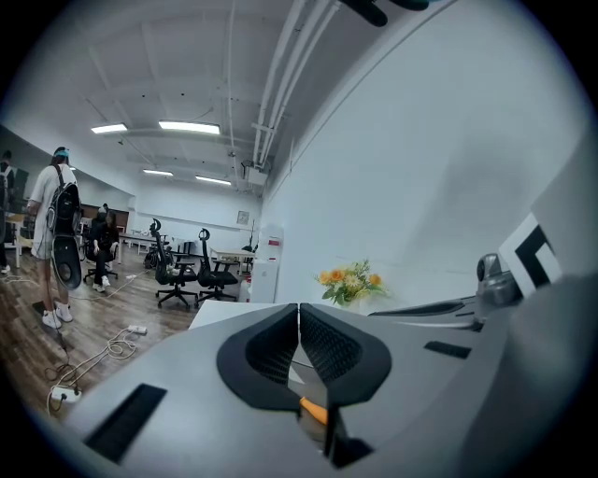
Prompt: Distance of the table at (224, 314) from camera < 0.2 m? (yes/no)
Response: No.

Prompt: how far the table at (224, 314) from point (363, 186)
Answer in m. Answer in a sentence.
Response: Going straight from the table at (224, 314) to point (363, 186) covers 0.83 m.

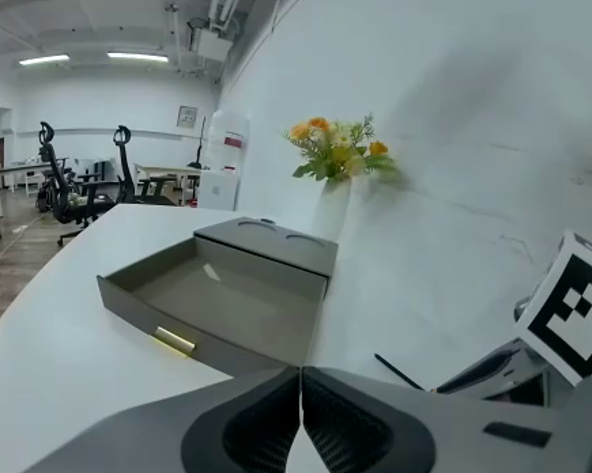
Prompt: Distance of the tray at (221, 299) from camera < 0.4 m? (yes/no)
Response: Yes.

Prompt: how far point (261, 95) from the tray at (221, 299)
Answer in m. Answer in a sentence.
Response: Going straight from point (261, 95) to the tray at (221, 299) covers 1.59 m.

